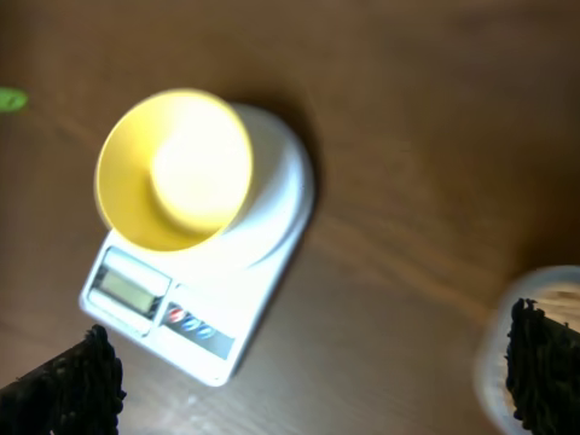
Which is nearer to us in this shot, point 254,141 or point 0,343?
Point 254,141
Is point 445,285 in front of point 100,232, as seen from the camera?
Yes
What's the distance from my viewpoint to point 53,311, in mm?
Around 370 millimetres
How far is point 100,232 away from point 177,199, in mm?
Around 105 millimetres
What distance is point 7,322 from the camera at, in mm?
Around 376 millimetres
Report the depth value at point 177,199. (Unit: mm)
Around 323 millimetres
